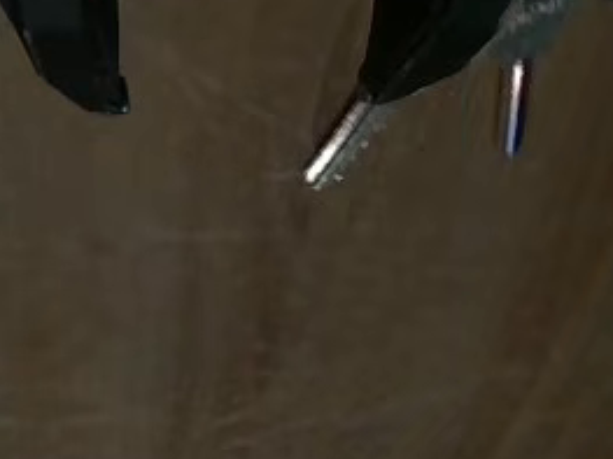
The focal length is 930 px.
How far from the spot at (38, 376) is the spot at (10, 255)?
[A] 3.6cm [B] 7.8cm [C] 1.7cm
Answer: [A]
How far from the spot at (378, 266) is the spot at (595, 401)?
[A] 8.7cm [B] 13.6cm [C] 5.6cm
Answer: [B]
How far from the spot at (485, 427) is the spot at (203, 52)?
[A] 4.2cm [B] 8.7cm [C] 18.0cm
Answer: [C]
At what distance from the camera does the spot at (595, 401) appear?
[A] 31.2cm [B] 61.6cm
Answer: [A]
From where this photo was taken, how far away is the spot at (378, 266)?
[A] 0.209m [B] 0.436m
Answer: [A]
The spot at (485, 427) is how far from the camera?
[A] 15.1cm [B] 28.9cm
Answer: [B]
